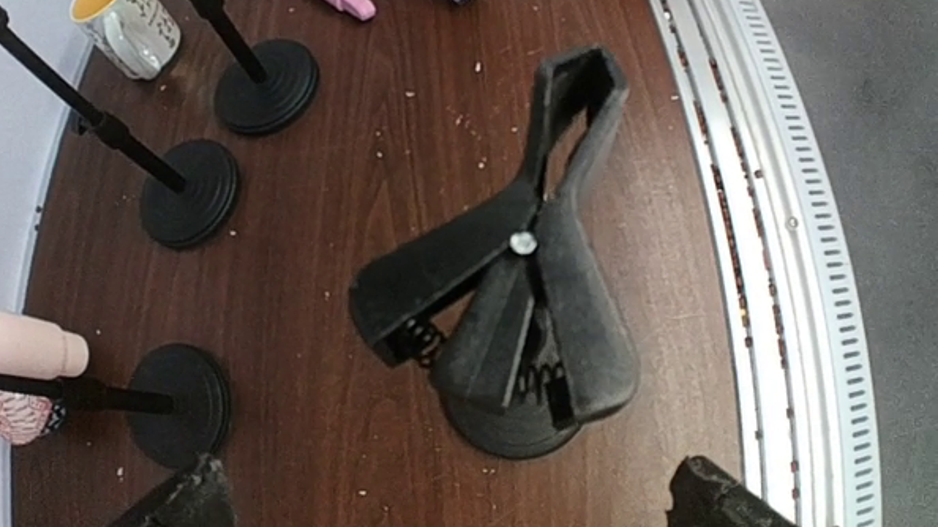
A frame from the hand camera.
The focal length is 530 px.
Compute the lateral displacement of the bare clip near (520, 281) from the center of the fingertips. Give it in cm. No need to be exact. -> 1 centimetre right, roughly.
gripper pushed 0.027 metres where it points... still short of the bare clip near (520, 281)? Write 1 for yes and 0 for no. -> 0
